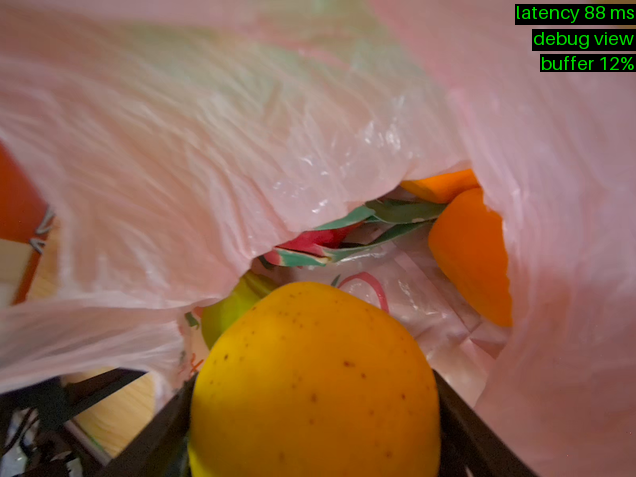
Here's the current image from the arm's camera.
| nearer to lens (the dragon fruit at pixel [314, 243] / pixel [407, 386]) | pixel [407, 386] |
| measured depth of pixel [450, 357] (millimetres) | 190 |
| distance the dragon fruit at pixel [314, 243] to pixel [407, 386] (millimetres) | 119 |
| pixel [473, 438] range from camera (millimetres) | 65 |
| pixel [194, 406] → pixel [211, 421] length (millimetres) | 9 |
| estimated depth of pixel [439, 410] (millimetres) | 79 |
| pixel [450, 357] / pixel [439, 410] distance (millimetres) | 129 |
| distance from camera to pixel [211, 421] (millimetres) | 72 |
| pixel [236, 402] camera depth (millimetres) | 72 |
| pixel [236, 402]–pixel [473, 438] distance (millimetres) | 59 |
